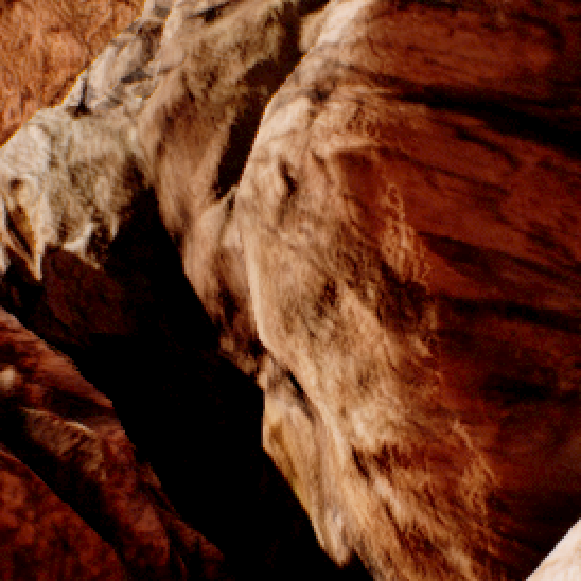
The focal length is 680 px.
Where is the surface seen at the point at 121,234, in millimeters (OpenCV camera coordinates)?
(-2422, -779, 10224)

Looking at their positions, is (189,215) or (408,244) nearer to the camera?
(408,244)

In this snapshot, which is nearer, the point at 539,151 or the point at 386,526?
the point at 386,526

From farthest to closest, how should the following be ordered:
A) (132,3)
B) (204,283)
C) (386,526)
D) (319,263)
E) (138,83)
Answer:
(132,3)
(138,83)
(204,283)
(319,263)
(386,526)

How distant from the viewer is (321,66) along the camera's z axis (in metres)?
6.66

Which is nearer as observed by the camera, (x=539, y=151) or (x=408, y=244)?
(x=408, y=244)

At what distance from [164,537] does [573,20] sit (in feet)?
21.6

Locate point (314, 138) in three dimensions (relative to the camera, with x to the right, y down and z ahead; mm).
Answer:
(229, -1254, 5850)

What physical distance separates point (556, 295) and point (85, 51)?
2956 cm

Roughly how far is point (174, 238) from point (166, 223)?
0.88 feet

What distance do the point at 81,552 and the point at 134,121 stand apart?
7956 mm

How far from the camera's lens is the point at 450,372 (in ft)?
17.2

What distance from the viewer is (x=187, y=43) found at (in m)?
9.98

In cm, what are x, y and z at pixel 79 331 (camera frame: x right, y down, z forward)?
(-313, 66, 1043)

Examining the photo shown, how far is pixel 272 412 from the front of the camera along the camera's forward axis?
26.0 ft

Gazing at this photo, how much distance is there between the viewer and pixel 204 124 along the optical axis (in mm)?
9258

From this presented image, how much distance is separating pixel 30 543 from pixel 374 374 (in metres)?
2.82

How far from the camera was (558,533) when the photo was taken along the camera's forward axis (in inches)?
193

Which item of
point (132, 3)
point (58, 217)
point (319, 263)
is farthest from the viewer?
point (132, 3)

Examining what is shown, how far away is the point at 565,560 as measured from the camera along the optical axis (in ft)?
11.3

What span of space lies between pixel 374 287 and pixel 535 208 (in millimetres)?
1732

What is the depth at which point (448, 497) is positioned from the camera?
199 inches

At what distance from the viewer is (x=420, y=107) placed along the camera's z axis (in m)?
6.38
